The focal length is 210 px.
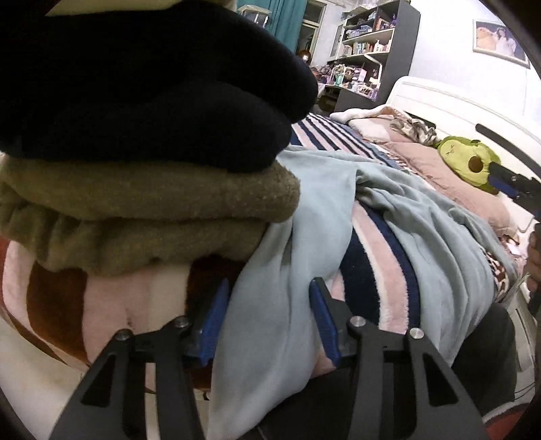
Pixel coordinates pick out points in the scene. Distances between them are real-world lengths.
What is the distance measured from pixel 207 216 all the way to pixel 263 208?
0.031 meters

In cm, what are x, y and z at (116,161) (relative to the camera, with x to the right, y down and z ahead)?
(-7.3, -3.2, 7.5)

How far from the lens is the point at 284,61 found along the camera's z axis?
8.4 cm

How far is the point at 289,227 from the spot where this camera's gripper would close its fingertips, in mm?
40

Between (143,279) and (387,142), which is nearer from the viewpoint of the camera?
(143,279)

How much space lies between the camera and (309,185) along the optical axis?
0.209 metres

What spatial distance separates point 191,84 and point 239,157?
44 mm

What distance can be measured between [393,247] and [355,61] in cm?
260.6

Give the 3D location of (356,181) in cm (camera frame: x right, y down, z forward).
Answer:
(11.5, -6.1, 25.1)

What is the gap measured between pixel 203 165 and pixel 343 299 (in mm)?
126

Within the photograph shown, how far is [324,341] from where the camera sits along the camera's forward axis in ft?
0.265

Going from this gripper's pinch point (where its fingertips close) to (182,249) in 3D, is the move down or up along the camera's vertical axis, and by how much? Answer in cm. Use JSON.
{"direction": "up", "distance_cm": 2.2}

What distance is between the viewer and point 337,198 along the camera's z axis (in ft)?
0.653

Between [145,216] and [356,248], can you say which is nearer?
[145,216]

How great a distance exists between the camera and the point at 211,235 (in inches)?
4.61

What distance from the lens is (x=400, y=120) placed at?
84.6 centimetres

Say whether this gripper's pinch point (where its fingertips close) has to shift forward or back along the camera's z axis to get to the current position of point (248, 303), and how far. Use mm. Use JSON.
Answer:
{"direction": "back", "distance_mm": 24}

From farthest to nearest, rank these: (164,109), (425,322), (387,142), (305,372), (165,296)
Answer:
1. (387,142)
2. (425,322)
3. (165,296)
4. (305,372)
5. (164,109)

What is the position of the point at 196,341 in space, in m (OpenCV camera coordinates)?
(-0.027, 0.042, 0.066)

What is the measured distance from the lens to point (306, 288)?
0.115m

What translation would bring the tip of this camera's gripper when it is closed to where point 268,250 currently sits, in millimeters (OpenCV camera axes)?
(0, -20, 0)

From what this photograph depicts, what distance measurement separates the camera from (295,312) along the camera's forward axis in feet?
0.347

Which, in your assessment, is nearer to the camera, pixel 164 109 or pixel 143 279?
pixel 164 109

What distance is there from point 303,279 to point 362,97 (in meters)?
1.754

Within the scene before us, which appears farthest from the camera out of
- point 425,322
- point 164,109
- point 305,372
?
point 425,322

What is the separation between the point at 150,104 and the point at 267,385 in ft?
0.457

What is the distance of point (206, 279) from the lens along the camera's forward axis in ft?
0.407
